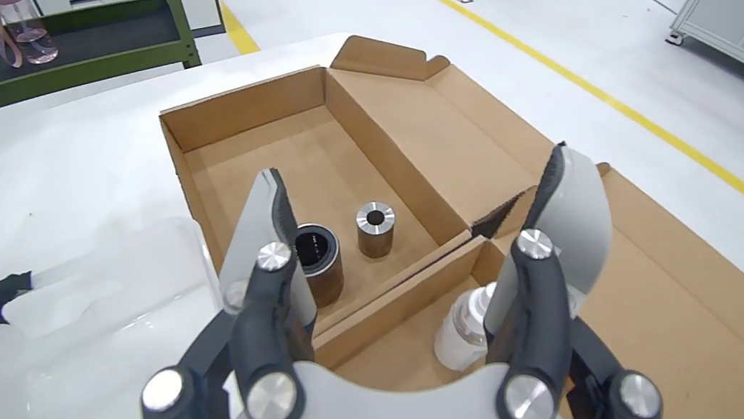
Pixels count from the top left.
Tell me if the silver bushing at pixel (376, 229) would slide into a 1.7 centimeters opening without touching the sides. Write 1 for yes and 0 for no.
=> 0
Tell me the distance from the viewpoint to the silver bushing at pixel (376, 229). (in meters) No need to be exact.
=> About 0.34 meters
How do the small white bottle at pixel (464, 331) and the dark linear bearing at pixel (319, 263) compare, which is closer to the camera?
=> The small white bottle
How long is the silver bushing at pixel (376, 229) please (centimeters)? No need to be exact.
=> About 6 centimeters
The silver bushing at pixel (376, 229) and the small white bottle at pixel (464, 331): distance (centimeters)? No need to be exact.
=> About 13 centimeters
